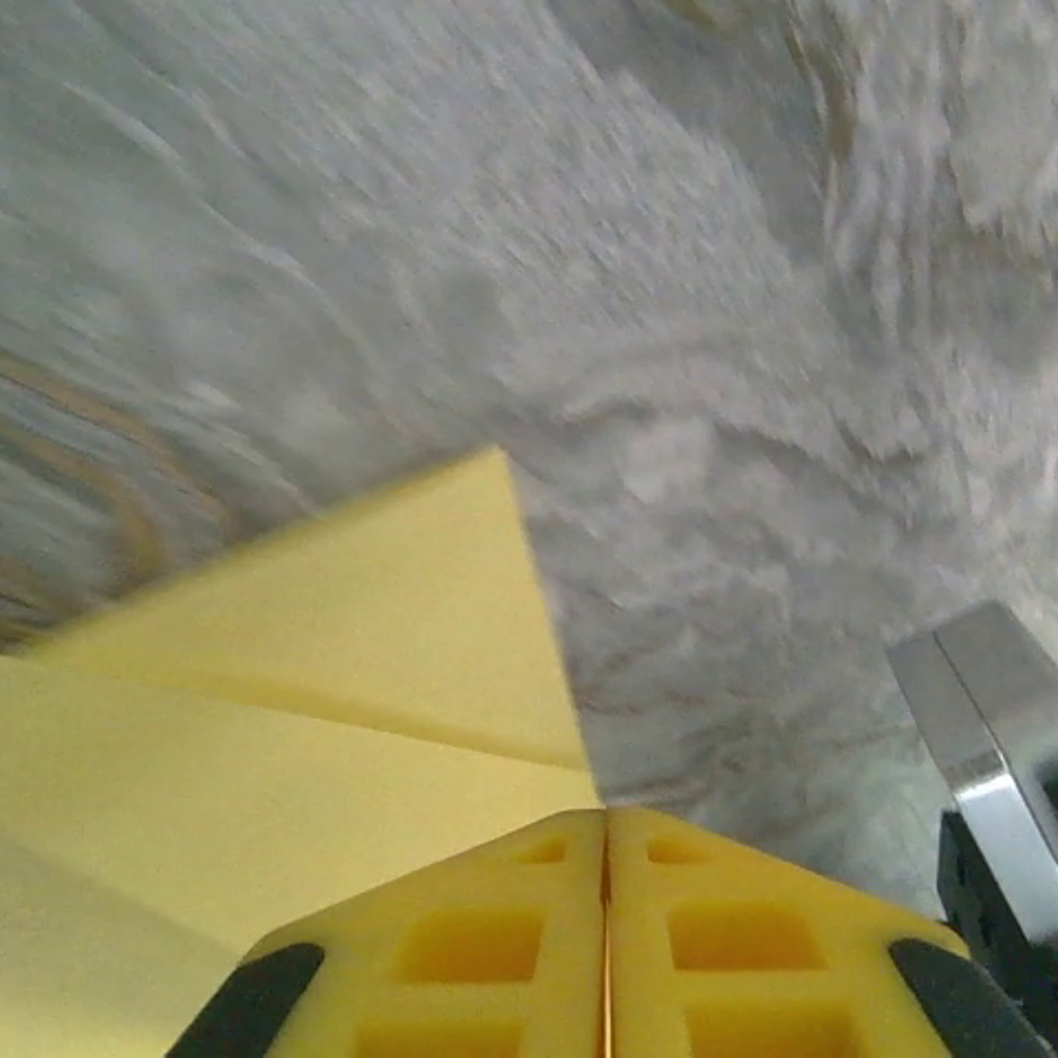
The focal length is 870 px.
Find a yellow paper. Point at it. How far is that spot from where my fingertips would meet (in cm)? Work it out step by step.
Where the fingertips would meet: at (602, 855), depth: about 9.3 cm
Yellow paper: at (234, 816), depth: about 11.9 cm
Ahead = object depth - fingertip depth = 11.9 - 9.3 = 2.6 cm
Right of the fingertips: about -5.1 cm
Down from the fingertips: about 0.5 cm
Total distance = sqrt(ahead^2 + right^2 + down^2) = sqrt(2.6^2 + (-5.1)^2 + 0.5^2) = 5.7 cm
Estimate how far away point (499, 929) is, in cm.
7.1
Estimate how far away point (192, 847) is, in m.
0.12
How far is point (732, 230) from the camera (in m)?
0.17
